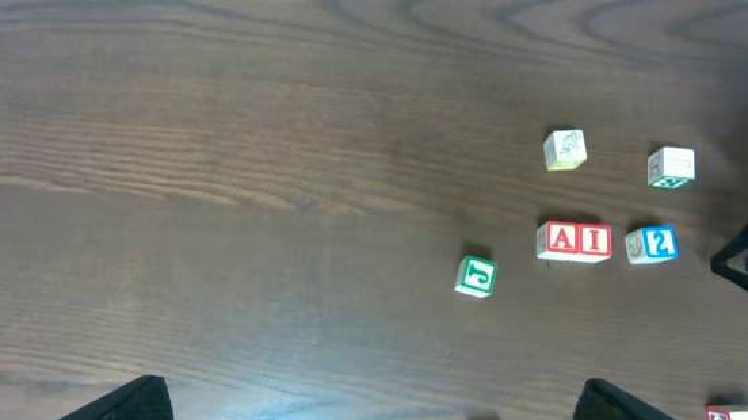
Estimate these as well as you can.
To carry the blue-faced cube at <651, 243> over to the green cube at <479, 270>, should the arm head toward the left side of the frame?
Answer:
Yes
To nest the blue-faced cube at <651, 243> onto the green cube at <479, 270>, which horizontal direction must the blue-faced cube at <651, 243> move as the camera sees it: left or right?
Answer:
Left
